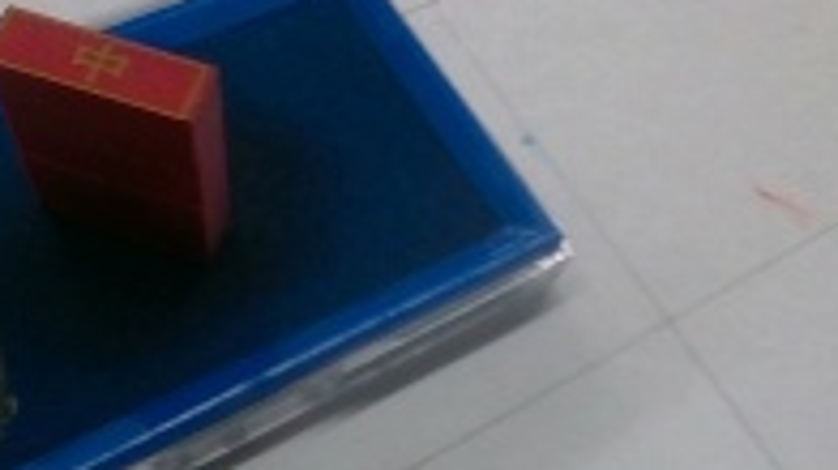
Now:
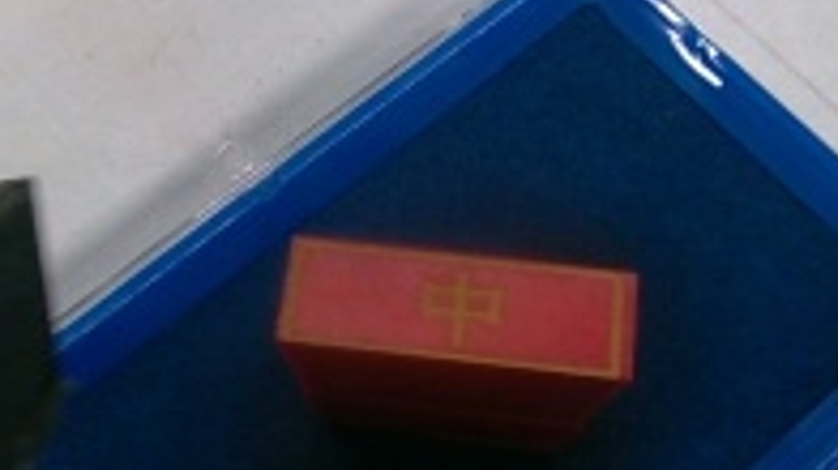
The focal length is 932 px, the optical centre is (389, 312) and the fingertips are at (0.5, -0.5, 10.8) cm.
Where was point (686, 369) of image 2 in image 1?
[322, 232]
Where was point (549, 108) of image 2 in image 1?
[282, 50]
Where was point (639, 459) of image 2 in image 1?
[266, 284]
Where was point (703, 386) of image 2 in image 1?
[329, 247]
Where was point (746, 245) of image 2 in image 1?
[393, 163]
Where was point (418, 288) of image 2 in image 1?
[75, 46]
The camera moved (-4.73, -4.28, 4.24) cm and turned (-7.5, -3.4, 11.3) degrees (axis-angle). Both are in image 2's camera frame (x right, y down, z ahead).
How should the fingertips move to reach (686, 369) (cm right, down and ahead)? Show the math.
Same point in image 1: (322, 232)
Lens distortion: small
Corrected for the turn = (322, 232) rotated by (7.5, 3.4, -11.3) degrees = (350, 118)
Disparity in x = 350 − 686 = -336 px
Pixels from centre = 350 − 389 = -39 px
Depth = (focal length × move right − pixels from centre × move ahead) ÷ disparity = (932 × (-4.73) − (-39) × 4.24) ÷ (-336) = (-4408.36 − (-165.36)) ÷ (-336) = -4243 ÷ (-336) = 12.6 cm
Right of the camera = (x − centre x) × depth ÷ focal length = (686 − 389) × 12.6 ÷ 932 = 4.0 cm
Down from the camera = (y − centre y) × depth ÷ focal length = (369 − 312) × 12.6 ÷ 932 = 0.8 cm
Offset = (right, down, depth) − fingertips = (4.0, 0.8, 12.6) − (0.5, -0.5, 10.8) = (3.5, 1.3, 1.8) cm
Between the fingers? maybe
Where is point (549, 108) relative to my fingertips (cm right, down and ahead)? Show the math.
Same point in image 1: (282, 50)
Lens distortion: small
Corrected for the turn = (282, 50) rotated by (7.5, 3.4, -11.3) degrees = (271, -62)
Disparity in x = 271 − 549 = -278 px
Pixels from centre = 271 − 389 = -118 px
Depth = (focal length × move right − pixels from centre × move ahead) ÷ disparity = (932 × (-4.73) − (-118) × 4.24) ÷ (-278) = (-4408.36 − (-500.32)) ÷ (-278) = -3908.04 ÷ (-278) = 14.1 cm
Right of the camera = (x − centre x) × depth ÷ focal length = (549 − 389) × 14.1 ÷ 932 = 2.4 cm
Down from the camera = (y − centre y) × depth ÷ focal length = (108 − 312) × 14.1 ÷ 932 = -3.1 cm
Offset = (right, down, depth) − fingertips = (2.4, -3.1, 14.1) − (0.5, -0.5, 10.8) = (1.9, -2.6, 3.3) cm
Between the fingers? no
